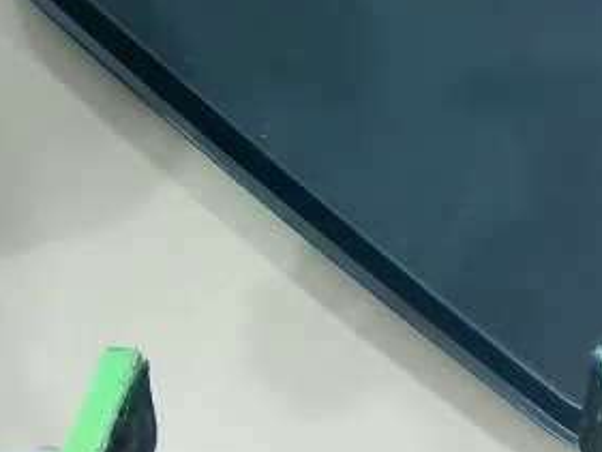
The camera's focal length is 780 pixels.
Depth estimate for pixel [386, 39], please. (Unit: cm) 26.7 cm
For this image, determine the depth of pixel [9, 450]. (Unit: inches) 9.8 in
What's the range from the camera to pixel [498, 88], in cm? 27.1 cm
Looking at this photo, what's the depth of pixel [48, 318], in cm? 25.3 cm
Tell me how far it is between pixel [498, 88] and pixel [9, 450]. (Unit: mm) 216 mm
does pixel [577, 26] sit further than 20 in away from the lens no
